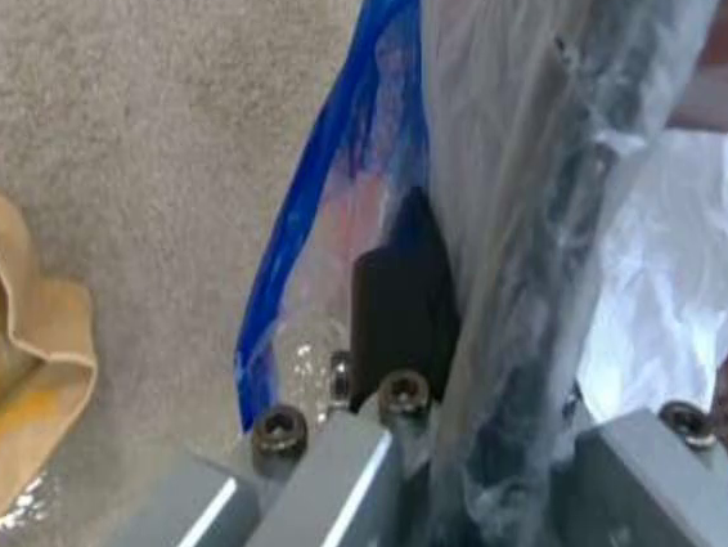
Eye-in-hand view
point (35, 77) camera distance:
0.369 m
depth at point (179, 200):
0.395 m
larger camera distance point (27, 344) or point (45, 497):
Point (45, 497)
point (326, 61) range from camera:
0.412 m
